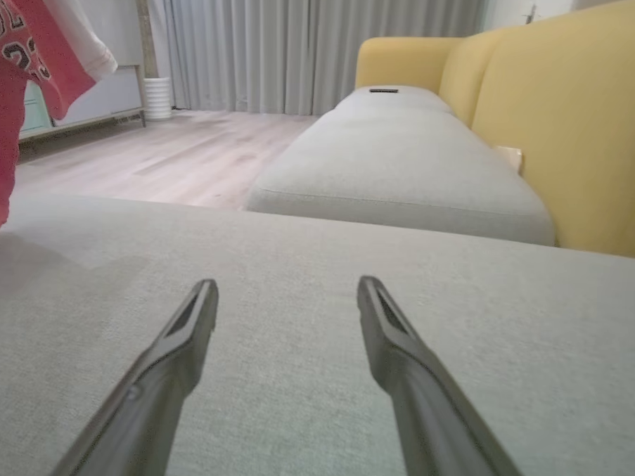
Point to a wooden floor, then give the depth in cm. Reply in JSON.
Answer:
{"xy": [169, 150], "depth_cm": 226.9}

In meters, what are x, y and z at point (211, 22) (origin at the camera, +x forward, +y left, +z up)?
(3.600, 1.101, 2.233)

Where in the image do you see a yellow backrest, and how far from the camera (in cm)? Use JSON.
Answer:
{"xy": [606, 121], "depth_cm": 57.9}

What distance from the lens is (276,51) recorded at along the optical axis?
3.621m

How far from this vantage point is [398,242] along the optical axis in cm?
37.8

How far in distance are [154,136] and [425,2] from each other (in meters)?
2.650

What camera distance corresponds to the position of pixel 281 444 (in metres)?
0.168

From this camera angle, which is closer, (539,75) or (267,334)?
(267,334)

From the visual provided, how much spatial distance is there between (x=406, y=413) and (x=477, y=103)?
1.647 metres

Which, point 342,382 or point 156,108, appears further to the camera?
point 156,108

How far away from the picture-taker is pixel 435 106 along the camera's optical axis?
5.381ft

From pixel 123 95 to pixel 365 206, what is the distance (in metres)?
2.842

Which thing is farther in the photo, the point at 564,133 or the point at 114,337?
the point at 564,133

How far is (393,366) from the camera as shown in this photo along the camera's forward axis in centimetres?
8.0

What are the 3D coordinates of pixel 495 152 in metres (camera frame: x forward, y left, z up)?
(0.976, -0.467, 0.225)

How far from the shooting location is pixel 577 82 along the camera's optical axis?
27.27 inches

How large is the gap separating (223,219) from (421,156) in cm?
50.9

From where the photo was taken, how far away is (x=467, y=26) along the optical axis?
10.824 feet

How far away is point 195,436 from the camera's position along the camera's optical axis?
168 mm
